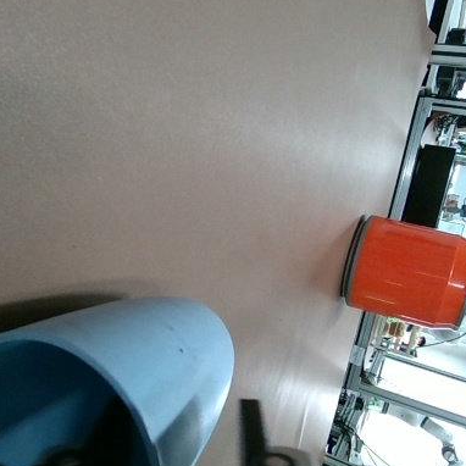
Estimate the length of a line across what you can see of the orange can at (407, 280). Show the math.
True span ≈ 16.4 cm
Edges: (398, 317), (422, 225)
Span in pixels = sqrt((422 - 398)^2 + (317 - 225)^2) = 95 px
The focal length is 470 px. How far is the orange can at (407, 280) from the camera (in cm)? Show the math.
Distance = focal length * true span / span in pixels = 470 * 16.4 / 95 = 81.1 cm
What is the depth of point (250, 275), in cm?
38.6
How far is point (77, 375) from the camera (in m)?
0.194
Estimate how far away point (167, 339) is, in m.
0.155
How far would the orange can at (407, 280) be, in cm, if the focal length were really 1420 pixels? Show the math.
Distance = focal length * true span / span in pixels = 1420 * 16.4 / 95 = 245.1 cm
